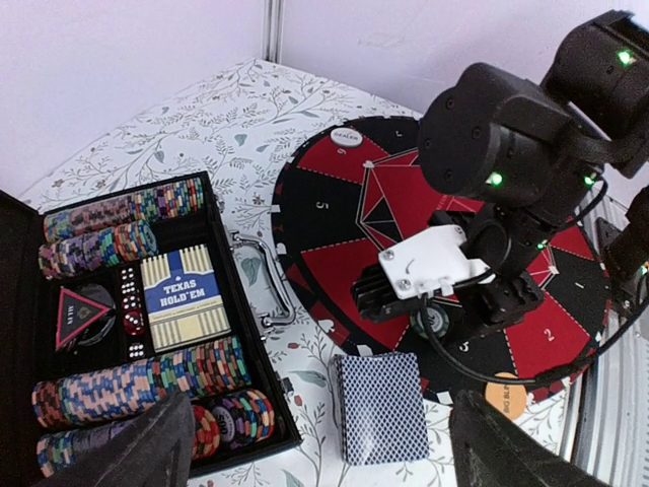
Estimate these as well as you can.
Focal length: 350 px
Question: how far in front of the tool tip is the black case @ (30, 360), along the approach
A. 7.4cm
B. 3.7cm
C. 14.7cm
D. 29.4cm
Answer: A. 7.4cm

Question: is the black case left of the jaws
A. No
B. Yes
Answer: B. Yes

